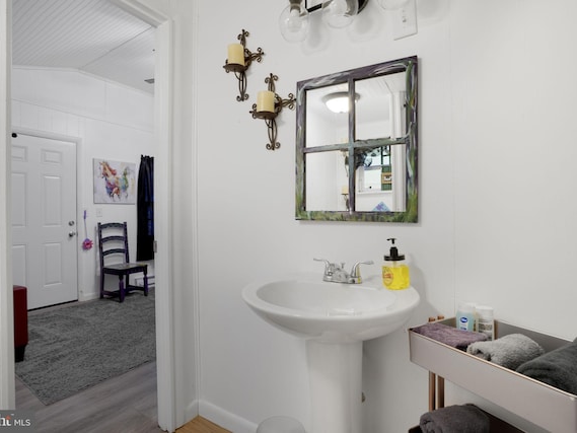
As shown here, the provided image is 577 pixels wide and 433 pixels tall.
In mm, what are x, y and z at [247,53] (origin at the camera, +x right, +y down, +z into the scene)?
(-204, -821, 1644)

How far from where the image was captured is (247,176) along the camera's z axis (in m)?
1.66

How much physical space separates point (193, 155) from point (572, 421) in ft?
5.90

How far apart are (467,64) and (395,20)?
330 millimetres

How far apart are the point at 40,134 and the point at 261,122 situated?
135 inches

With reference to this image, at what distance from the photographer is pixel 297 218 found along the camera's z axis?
4.86 ft

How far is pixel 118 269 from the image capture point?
3.99m

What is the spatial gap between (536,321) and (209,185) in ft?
5.02

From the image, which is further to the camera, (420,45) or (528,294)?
(420,45)

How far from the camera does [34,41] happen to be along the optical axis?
3.07 m

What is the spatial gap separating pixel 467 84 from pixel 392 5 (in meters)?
0.39

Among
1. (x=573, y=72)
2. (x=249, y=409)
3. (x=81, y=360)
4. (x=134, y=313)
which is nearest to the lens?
(x=573, y=72)

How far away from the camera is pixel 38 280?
3.71m

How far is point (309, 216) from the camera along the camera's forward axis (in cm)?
145

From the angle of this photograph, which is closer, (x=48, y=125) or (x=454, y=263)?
(x=454, y=263)

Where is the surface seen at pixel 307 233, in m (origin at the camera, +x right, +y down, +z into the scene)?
(0.09, 0.08, 1.48)

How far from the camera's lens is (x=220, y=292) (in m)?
1.77

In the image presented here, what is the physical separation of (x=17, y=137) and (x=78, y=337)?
91.2 inches

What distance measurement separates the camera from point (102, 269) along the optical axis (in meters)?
4.09

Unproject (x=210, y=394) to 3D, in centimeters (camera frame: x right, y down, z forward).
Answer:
(-44, 100, 183)

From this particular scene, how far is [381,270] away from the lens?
4.10 feet

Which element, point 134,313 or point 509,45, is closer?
point 509,45

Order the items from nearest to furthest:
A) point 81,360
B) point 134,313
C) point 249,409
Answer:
point 249,409, point 81,360, point 134,313
